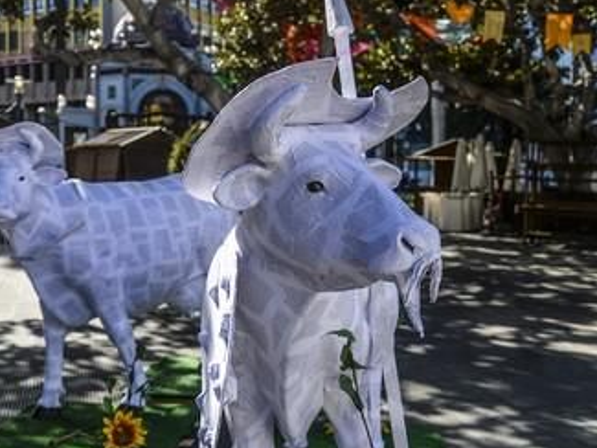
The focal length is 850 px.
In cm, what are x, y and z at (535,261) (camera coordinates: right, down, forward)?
(380, 60, 1335)

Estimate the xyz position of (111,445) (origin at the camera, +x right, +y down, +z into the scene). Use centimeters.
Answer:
(-96, 114, 437)

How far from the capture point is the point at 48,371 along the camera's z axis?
5020 mm

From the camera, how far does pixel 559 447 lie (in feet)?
15.9

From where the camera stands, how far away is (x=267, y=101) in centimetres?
212

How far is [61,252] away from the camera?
4.74 meters

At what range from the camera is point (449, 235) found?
17471 millimetres

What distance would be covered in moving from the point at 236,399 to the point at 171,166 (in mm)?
13433

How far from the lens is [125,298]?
194 inches

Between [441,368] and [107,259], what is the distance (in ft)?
10.2

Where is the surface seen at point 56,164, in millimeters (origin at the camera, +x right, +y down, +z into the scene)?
(-1356, -330, 4871)

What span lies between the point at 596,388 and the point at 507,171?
1352 cm

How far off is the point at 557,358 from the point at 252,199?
5.52 meters

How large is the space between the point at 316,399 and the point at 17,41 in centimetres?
6335

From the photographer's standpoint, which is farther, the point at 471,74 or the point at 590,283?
the point at 471,74

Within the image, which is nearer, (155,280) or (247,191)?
(247,191)

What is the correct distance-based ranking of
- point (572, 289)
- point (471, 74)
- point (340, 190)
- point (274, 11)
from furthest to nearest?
point (471, 74) → point (274, 11) → point (572, 289) → point (340, 190)

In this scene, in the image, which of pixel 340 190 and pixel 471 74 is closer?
pixel 340 190

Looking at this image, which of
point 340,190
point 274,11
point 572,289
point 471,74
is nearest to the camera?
point 340,190

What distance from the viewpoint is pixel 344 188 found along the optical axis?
2041 mm

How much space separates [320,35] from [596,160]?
21.2 feet

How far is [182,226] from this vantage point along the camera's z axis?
16.9 ft

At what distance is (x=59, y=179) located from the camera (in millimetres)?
4873
